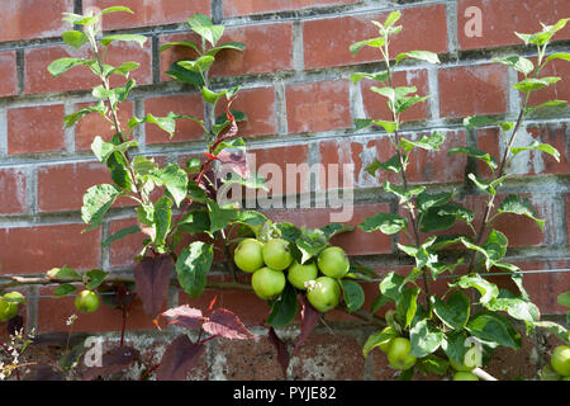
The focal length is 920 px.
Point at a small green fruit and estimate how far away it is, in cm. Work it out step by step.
Pixel: (267, 283)
Edge pixels: (251, 286), (285, 279)
Apparent span = √((285 - 251)² + (286 - 279)²) = 35 px
Real span ≈ 4.9 cm
Distance from the camera = focal length · real span / apparent span = 920 · 4.9 / 35 = 128.8 cm
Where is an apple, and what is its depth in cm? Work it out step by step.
Pixel: (323, 293)
Edge pixels: (321, 277), (327, 311)
Apparent span = √((327 - 321)² + (311 - 277)²) = 35 px
Real span ≈ 4.8 cm
Distance from the camera = focal length · real span / apparent span = 920 · 4.8 / 35 = 126.2 cm
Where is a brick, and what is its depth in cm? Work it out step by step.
Pixel: (360, 28)
Edge pixels: (303, 46), (446, 26)
Apparent span = √((446 - 303)² + (46 - 26)²) = 144 px
Real span ≈ 22.6 cm
Distance from the camera = focal length · real span / apparent span = 920 · 22.6 / 144 = 144.4 cm
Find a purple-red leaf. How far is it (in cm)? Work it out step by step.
Pixel: (153, 282)
Edge pixels: (150, 315), (156, 256)
Apparent span = √((156 - 150)² + (315 - 256)²) = 59 px
Real span ≈ 8.3 cm
Distance from the camera = focal length · real span / apparent span = 920 · 8.3 / 59 = 129.4 cm
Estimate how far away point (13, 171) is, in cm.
151.1
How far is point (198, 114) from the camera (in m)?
1.468
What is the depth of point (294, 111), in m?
1.445
